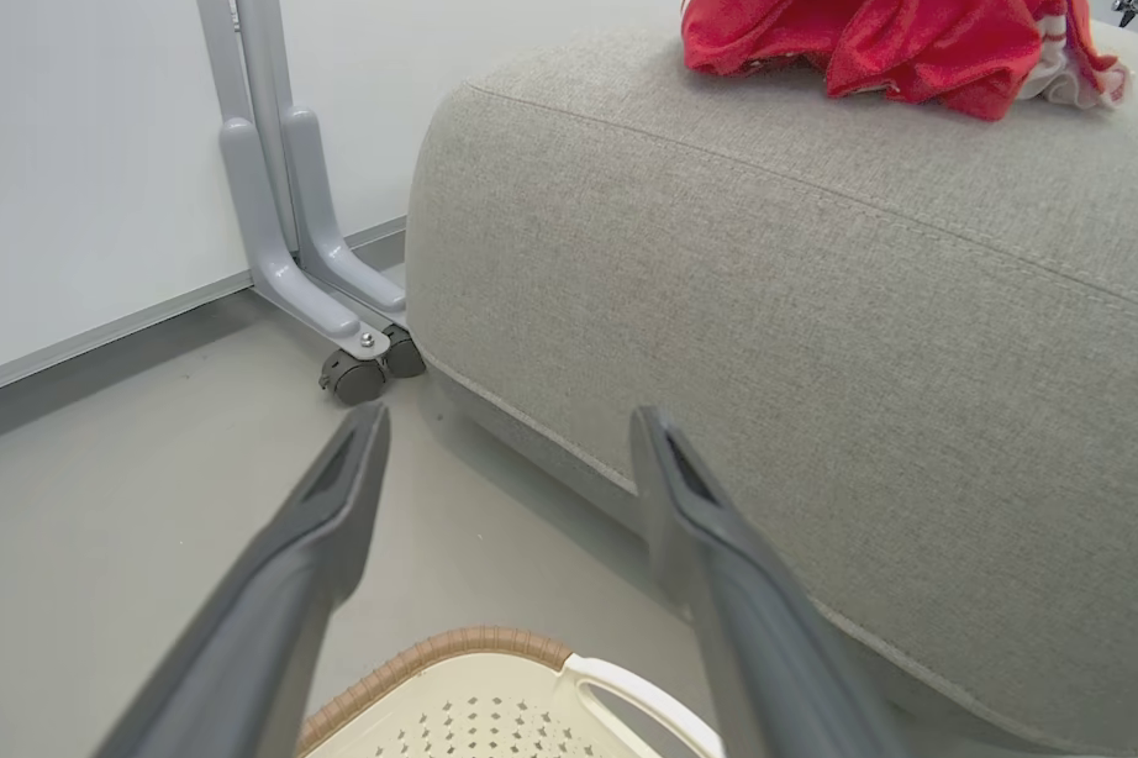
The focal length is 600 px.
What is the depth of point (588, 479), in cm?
43.8
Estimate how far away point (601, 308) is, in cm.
35.1
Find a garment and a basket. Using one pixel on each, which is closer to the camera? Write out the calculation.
Garment: at (965, 36), depth: about 27.3 cm
Basket: at (467, 754), depth: about 32.7 cm
Comparison: 27.3 < 32.7
Answer: garment
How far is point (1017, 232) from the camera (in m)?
0.244
